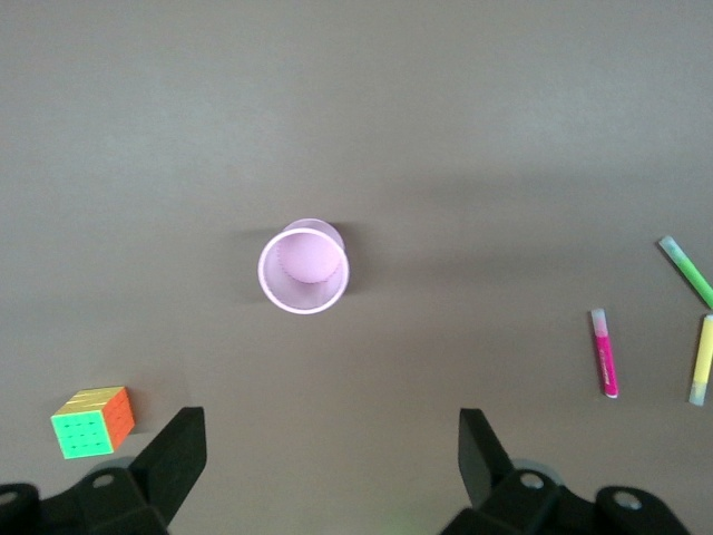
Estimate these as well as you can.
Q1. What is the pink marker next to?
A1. The pink marker is lying to the left of the yellow marker.

Q2. What is the distance between the camera and point (x=79, y=486)? Tell me briefly.
A2. About 4.1 in from the camera.

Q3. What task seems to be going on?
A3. The robot seems to be about to pick up or sort small objects on a table, perhaps putting the markers in the cup.

Q4. Report the depth value at point (x=108, y=506). Tell me briefly.
A4. That's 3.7 in.

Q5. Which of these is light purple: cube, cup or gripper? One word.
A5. Cup

